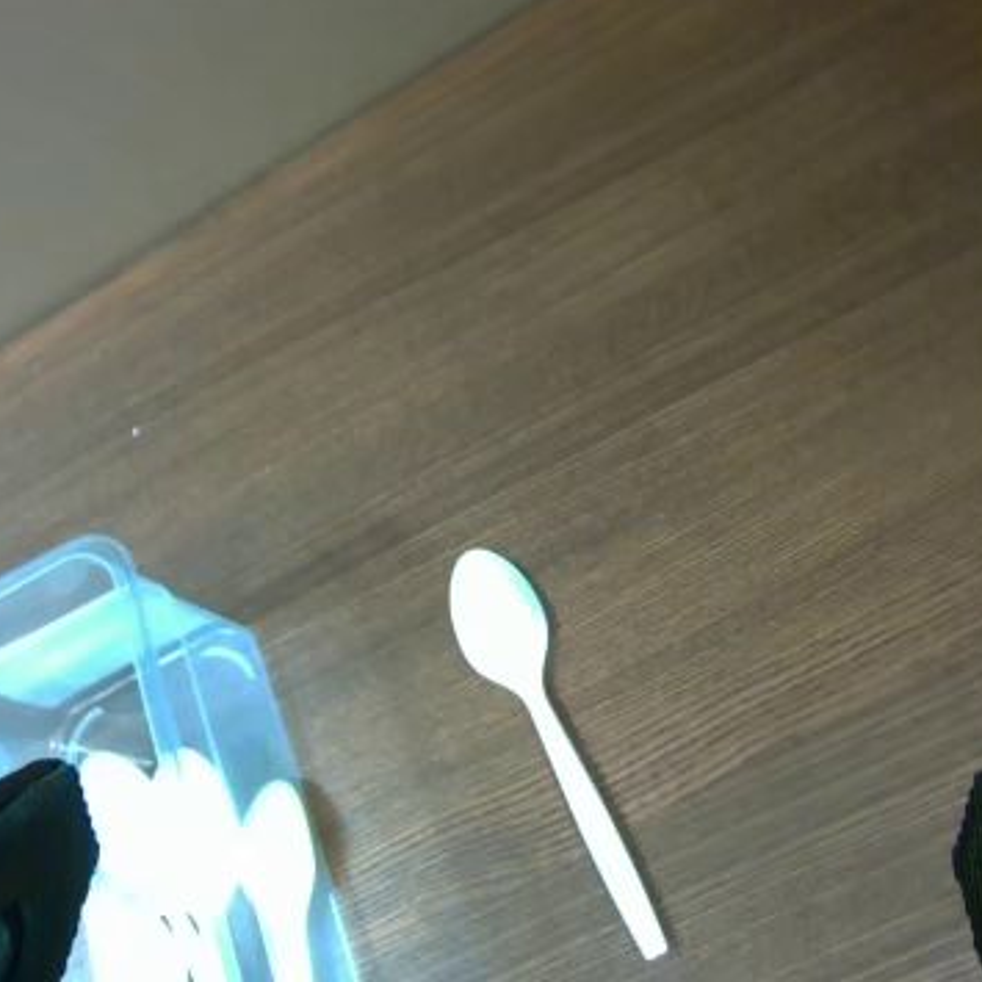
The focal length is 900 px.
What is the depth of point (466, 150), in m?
0.47
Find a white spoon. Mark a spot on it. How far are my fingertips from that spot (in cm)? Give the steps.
Where the fingertips would meet: pixel (521, 810), depth ≈ 9.5 cm
White spoon: pixel (275, 828), depth ≈ 35.7 cm
Ahead = object depth - fingertip depth = 35.7 - 9.5 = 26.2 cm
Right of the fingertips ≈ -9.9 cm
Down from the fingertips ≈ 10.4 cm
Total distance = √(ahead² + right² + down²) = √(26.2² + (-9.9)² + 10.4²) = 29.9 cm
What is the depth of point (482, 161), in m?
0.46
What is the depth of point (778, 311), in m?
0.39
